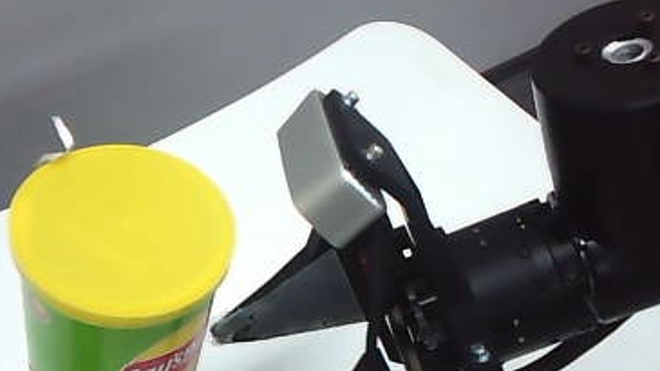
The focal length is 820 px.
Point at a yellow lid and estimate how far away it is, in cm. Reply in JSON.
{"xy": [120, 228], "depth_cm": 25.5}
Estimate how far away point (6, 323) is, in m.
0.463
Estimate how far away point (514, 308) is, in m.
0.289
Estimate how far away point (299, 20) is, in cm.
114.5
